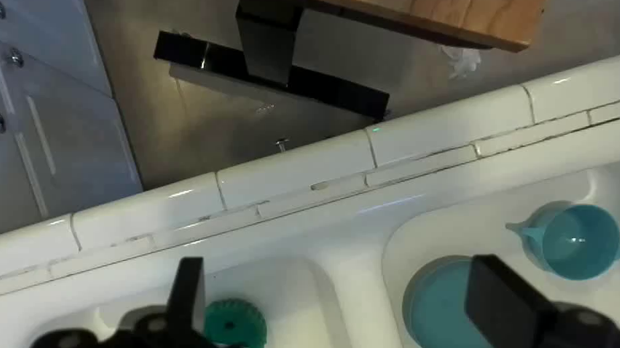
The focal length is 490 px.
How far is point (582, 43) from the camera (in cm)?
131.1
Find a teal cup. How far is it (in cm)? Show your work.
Location: (581, 242)
Edge pixels: (551, 203), (589, 279)
Apparent size = √((589 − 551)² + (279 − 203)²) = 85 px
Physical size ≈ 10.9 cm
Distance = focal length × physical size ÷ apparent size = 490 × 10.9 ÷ 85 = 62.8 cm
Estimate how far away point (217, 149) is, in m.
1.389
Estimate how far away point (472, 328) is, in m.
0.681
